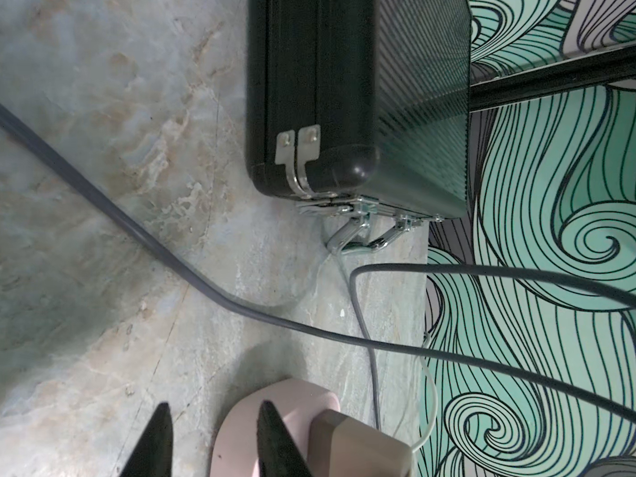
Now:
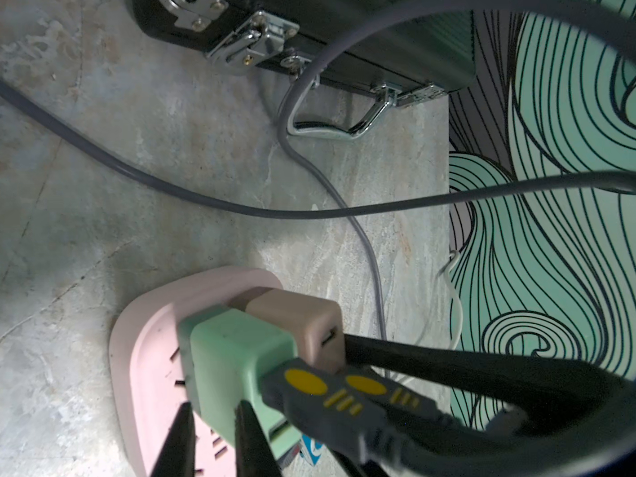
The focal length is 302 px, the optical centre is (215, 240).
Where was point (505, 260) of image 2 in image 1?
[466, 345]
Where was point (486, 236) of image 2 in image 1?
[451, 322]
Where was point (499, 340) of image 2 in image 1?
[458, 416]
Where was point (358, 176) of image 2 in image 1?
[371, 280]
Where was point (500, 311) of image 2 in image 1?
[460, 390]
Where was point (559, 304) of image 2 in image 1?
[508, 390]
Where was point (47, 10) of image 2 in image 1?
[193, 175]
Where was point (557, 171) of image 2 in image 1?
[509, 278]
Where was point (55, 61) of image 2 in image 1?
[193, 216]
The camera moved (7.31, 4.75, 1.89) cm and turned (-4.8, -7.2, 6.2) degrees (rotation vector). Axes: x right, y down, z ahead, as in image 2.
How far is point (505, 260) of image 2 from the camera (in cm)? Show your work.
Same point in image 1: (466, 345)
Lens distortion: small, but non-square pixels can throw off triangulation
Estimated depth ≈ 43.4 cm
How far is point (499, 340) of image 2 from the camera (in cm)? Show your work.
Same point in image 1: (458, 416)
Lens distortion: small, but non-square pixels can throw off triangulation
Estimated depth ≈ 45.2 cm
